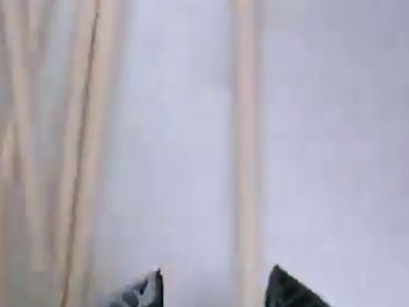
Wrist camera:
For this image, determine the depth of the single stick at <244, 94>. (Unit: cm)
Maybe 17.2 centimetres.
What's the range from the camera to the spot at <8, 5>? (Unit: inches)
About 6.8 inches.
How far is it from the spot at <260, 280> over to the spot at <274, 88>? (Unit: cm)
Estimated: 6.7 centimetres.
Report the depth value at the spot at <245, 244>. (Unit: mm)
I'd say 182 millimetres.
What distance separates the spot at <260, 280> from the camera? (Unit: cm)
That's 18.3 centimetres.
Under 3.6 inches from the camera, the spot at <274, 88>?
Nope
